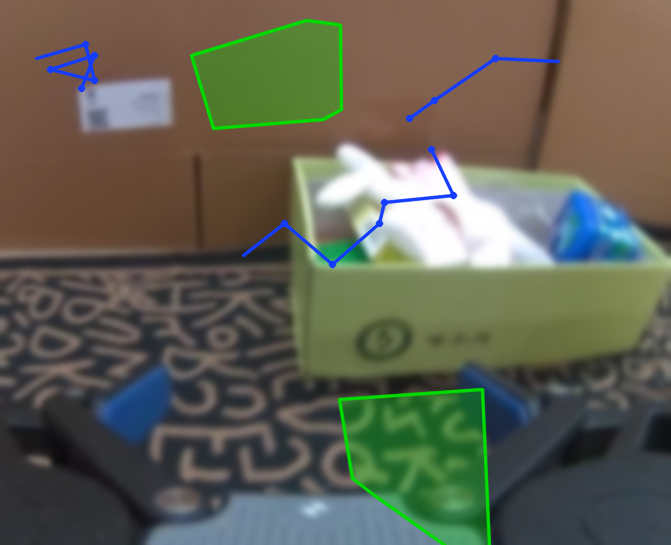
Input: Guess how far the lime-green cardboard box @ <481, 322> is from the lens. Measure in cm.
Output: approximately 28.2 cm
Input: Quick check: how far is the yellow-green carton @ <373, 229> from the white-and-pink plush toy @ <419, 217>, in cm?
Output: approximately 3.3 cm
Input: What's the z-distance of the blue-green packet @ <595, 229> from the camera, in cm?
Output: approximately 30.8 cm
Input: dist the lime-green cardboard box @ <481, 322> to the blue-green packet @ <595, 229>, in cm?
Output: approximately 12.3 cm
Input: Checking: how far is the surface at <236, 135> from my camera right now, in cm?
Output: approximately 37.5 cm
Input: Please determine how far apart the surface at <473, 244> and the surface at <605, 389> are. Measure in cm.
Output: approximately 15.6 cm
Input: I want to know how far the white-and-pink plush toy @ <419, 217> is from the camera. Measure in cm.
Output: approximately 29.6 cm
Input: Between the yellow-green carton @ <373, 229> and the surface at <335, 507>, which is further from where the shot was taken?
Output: the yellow-green carton @ <373, 229>
